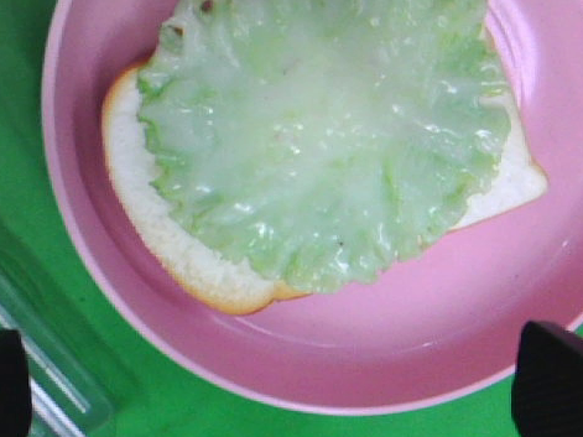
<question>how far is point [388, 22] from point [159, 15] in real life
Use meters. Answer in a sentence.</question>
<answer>The straight-line distance between point [159, 15] and point [388, 22] is 0.071 m.</answer>
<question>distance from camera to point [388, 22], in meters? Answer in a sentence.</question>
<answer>In camera coordinates, point [388, 22] has a depth of 0.187 m.</answer>
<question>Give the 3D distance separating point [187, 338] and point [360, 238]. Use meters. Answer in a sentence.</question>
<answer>The actual distance between point [187, 338] and point [360, 238] is close to 0.071 m.</answer>
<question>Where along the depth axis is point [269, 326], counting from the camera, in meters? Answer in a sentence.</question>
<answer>The depth of point [269, 326] is 0.235 m.</answer>
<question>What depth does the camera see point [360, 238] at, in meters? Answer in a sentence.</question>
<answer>Point [360, 238] has a depth from the camera of 0.211 m.</answer>
